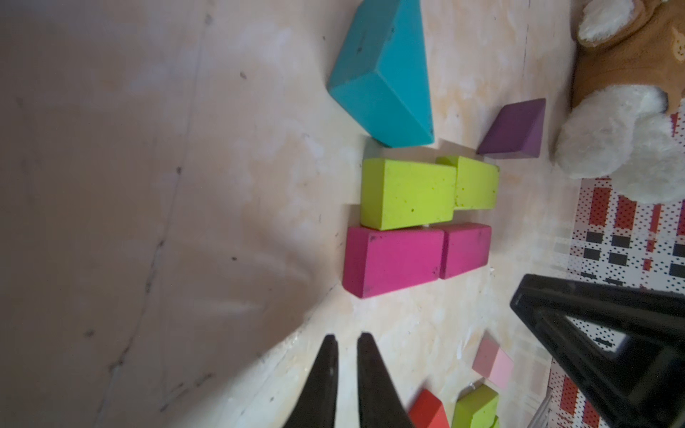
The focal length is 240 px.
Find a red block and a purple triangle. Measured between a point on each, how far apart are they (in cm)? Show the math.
Red block: at (426, 413), depth ≈ 16.3 cm
Purple triangle: at (512, 140), depth ≈ 17.1 cm
Difference across the image ≈ 18.7 cm
Depth difference = 17.1 − 16.3 = 0.8 cm
Distance = √(difference across the image² + depth difference²) = √(18.7² + 0.8²) = 18.7 cm
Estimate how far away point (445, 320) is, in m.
0.18
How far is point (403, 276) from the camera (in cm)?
11.8
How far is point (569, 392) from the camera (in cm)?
47.6
